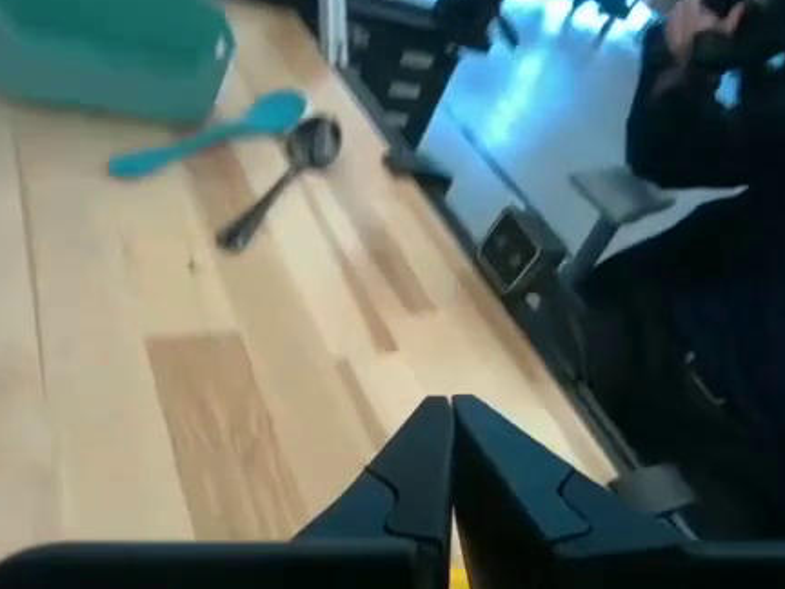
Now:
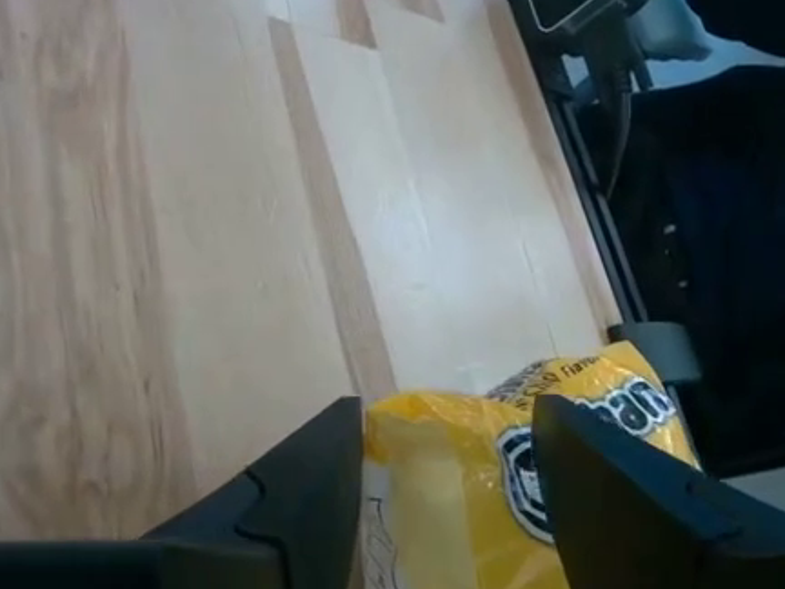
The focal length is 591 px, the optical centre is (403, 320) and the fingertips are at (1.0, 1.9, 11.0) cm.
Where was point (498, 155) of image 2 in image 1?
[495, 385]
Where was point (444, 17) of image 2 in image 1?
[436, 305]
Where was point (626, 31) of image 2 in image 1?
[558, 277]
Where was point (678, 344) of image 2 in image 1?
[670, 479]
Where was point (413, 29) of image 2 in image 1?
[419, 326]
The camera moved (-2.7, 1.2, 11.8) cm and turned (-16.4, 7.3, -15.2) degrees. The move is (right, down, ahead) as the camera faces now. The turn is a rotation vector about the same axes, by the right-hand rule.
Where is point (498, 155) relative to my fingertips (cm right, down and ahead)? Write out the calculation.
Match in image 1: (495, 385)
Lens distortion: small
With the camera's turn undone = (495, 385) rotated by (16.4, -7.3, 15.2) degrees = (422, 228)
Parallax in x = 422 - 498 = -76 px
Pixels from centre = 422 - 403 = 19 px
Depth = (focal length * move right - pixels from centre * move ahead) / parallax = (591 * (-2.7) - 19 * 11.8) / (-76) = (-1595.7 - 224.2) / (-76) = -1819.9 / (-76) = 23.9 cm
Right of the camera = (x - centre x) * depth / focal length = (498 - 403) * 23.9 / 591 = 3.8 cm
Down from the camera = (y - centre y) * depth / focal length = (155 - 320) * 23.9 / 591 = -6.7 cm
From the fingertips = (right, down, depth) - fingertips = (3.8, -6.7, 23.9) - (1.0, 1.9, 11.0) = (2.8, -8.6, 12.9) cm
Between the fingers? no
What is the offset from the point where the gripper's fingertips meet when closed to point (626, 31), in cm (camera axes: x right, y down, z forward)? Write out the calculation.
Match in image 1: (558, 277)
Lens distortion: small
With the camera's turn undone = (558, 277) rotated by (16.4, -7.3, 15.2) degrees = (515, 139)
Parallax in x = 515 - 626 = -111 px
Pixels from centre = 515 - 403 = 112 px
Depth = (focal length * move right - pixels from centre * move ahead) / parallax = (591 * (-2.7) - 112 * 11.8) / (-111) = (-1595.7 - 1321.6) / (-111) = -2917.3 / (-111) = 26.3 cm
Right of the camera: about 10.0 cm
Down from the camera: about -13.0 cm
From the fingertips = (right, down, depth) - fingertips = (10.0, -13.0, 26.3) - (1.0, 1.9, 11.0) = (9.0, -14.9, 15.3) cm
Between the fingers? no
